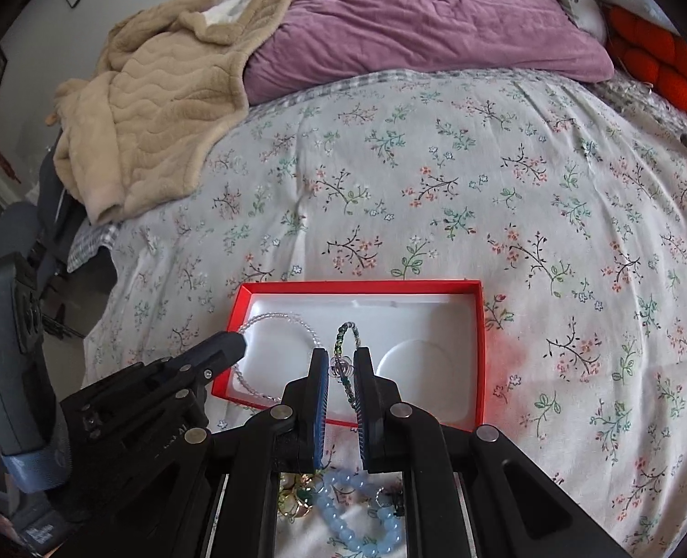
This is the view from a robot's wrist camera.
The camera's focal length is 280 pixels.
Estimate the distance that separates the box at (x=430, y=327) and the white insert at (x=423, y=350). Report lengths in mm. Just the number.
Answer:
17
Which is farther out, the surface at (x=243, y=450) or the surface at (x=520, y=241)?
Answer:
surface at (x=520, y=241)
Tell me whether the white insert at (x=423, y=350) is closer to the camera than the beige blanket at (x=158, y=109). True or false?
Answer:
true
Give me the range from the camera to the box at (x=430, y=327). Report lengths in mm. Just the number.
Answer:
187
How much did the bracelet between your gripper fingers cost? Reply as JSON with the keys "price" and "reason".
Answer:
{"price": null, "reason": "The photo does not show what the bracelet cost, so I can't tell."}
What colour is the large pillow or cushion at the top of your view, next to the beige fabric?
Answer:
It is a pinkish purple.
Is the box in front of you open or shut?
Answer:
The box is open.
